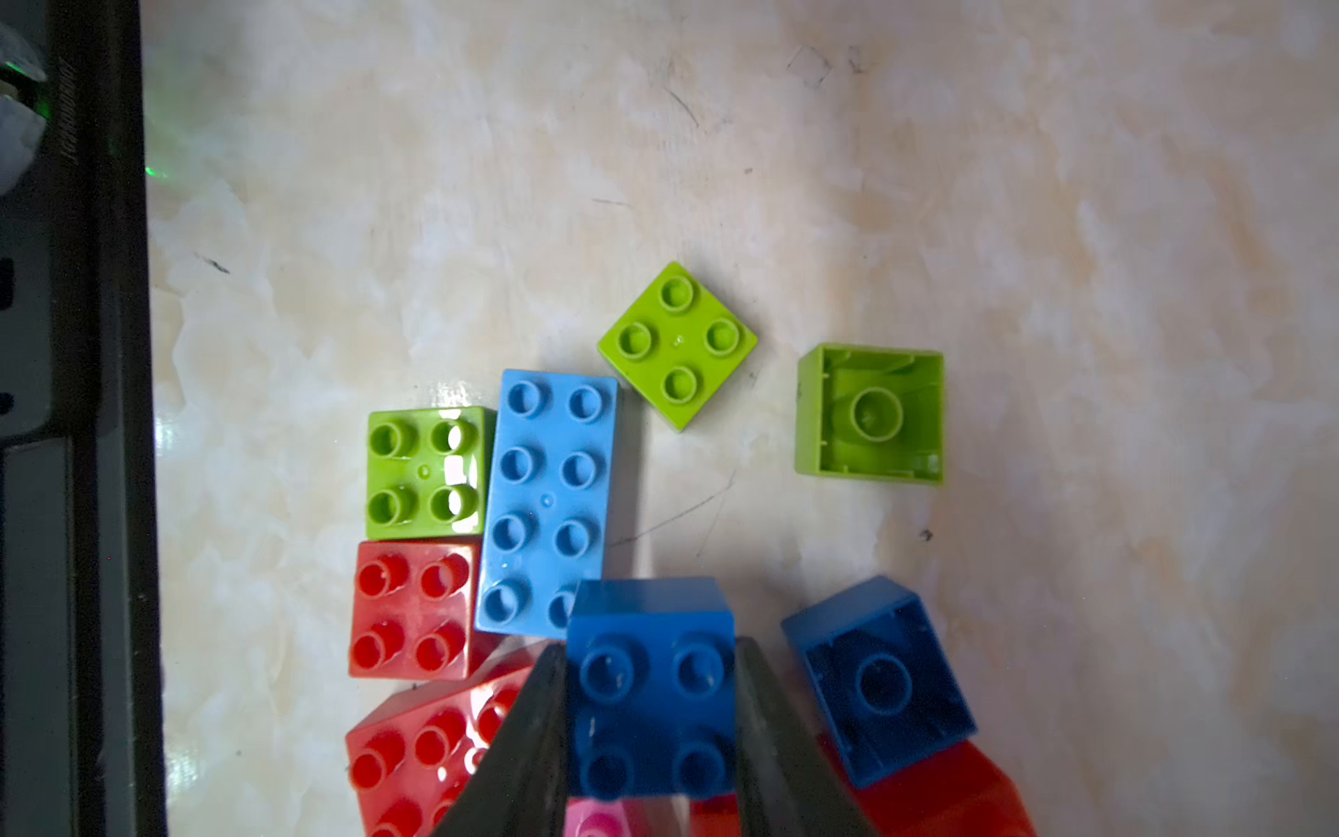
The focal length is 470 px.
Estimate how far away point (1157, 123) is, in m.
0.148
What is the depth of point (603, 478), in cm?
12.2
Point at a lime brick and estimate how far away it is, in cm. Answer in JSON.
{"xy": [676, 344], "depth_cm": 12.5}
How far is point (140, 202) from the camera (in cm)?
15.7
